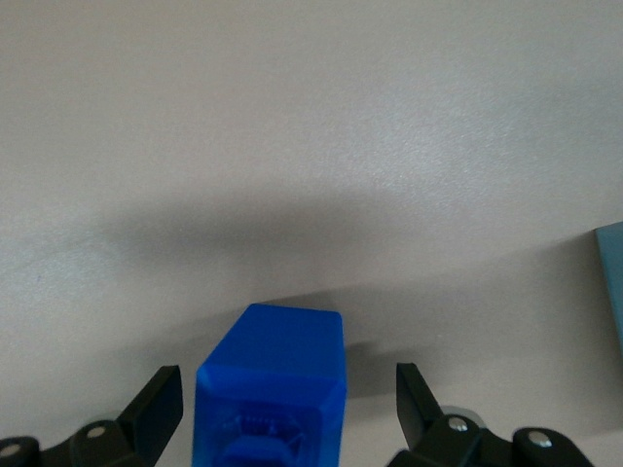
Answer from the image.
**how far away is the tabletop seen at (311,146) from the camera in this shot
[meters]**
approx. 0.171 meters

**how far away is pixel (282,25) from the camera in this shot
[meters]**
approx. 0.167 meters

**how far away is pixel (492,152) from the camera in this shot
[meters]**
approx. 0.168 meters

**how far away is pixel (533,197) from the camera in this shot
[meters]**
approx. 0.169 meters

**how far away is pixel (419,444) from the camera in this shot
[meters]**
approx. 0.088 meters

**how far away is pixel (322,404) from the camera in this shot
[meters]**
approx. 0.107 meters

